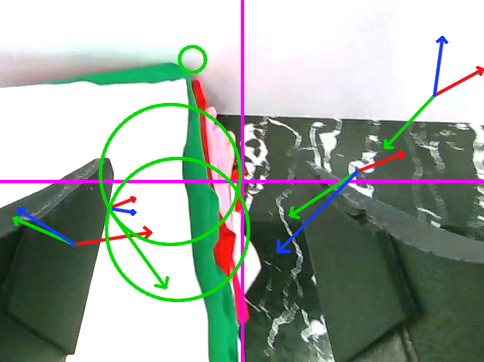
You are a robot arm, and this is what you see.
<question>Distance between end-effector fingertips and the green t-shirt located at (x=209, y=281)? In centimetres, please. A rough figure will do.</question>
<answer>10cm.</answer>
